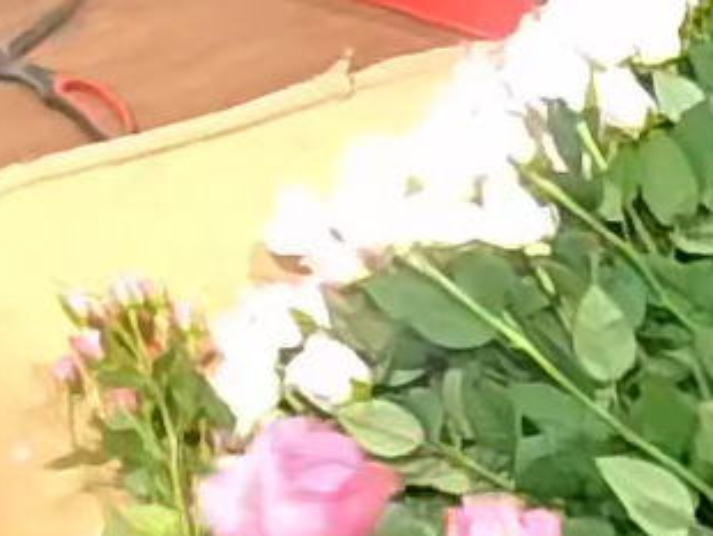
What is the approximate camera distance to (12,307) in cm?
86.0

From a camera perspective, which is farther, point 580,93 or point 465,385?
point 580,93

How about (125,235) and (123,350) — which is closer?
(123,350)

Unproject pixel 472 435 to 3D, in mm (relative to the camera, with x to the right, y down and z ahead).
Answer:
(66, 95, 742)

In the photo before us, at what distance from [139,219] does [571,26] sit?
34.4 cm

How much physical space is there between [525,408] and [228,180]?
1.021ft

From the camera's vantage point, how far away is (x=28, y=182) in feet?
3.043

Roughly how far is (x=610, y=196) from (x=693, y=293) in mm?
77

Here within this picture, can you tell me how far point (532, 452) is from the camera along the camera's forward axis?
707 mm

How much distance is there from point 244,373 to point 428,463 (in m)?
0.141

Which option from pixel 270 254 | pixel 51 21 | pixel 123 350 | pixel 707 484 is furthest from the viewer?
pixel 51 21

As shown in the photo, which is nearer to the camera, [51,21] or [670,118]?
[670,118]

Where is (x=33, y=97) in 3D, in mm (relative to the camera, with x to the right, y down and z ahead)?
(-246, -130, 994)

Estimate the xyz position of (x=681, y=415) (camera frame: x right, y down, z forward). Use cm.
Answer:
(18.2, 8.2, 73.1)

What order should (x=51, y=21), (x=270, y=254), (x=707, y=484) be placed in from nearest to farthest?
(x=707, y=484) → (x=270, y=254) → (x=51, y=21)

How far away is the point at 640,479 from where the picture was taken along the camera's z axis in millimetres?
705

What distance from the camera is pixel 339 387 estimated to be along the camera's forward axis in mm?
762

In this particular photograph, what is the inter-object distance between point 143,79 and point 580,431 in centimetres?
49.8

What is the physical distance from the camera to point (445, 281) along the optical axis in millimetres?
758

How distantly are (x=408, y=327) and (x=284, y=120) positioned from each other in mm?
282

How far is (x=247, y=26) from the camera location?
108.9cm

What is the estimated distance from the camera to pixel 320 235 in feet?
2.812

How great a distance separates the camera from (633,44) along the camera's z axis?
36.14 inches
